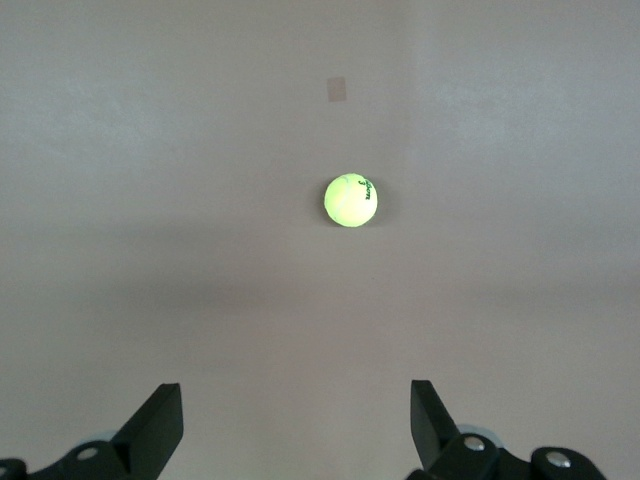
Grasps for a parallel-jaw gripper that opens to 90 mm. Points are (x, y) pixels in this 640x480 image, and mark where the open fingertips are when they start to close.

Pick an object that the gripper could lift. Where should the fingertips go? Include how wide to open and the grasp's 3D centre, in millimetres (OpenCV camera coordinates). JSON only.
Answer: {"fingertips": [[319, 212], [381, 187]], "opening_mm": 87, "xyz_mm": [35, -58, 508]}

